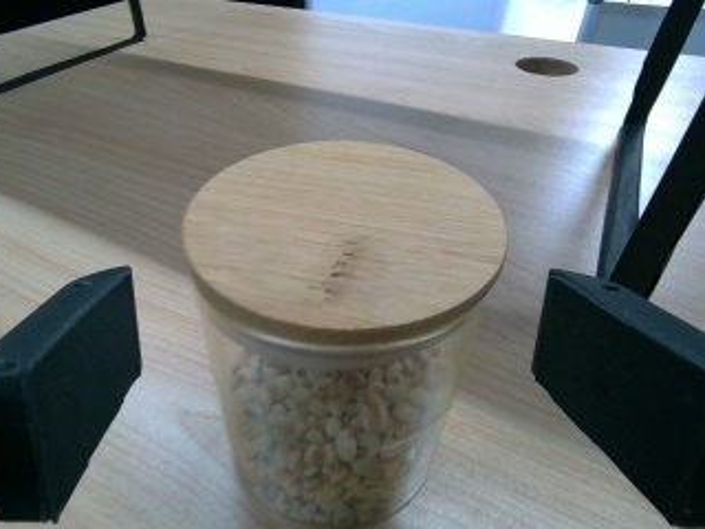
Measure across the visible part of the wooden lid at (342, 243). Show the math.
Real size: about 6.3 cm
Edge pixels: (186, 243), (505, 243)
Size in the image = 505 - 186 = 319 px
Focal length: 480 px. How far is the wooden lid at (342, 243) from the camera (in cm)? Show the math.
Distance from the camera = focal length * real size / size in the image = 480 * 6.3 / 319 = 9.5 cm
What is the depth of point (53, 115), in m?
0.358
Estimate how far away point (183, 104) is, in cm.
36.4
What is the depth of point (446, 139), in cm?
30.8
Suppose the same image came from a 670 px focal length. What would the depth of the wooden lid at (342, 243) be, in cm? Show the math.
Distance from the camera = focal length * real size / size in the image = 670 * 6.3 / 319 = 13.2 cm
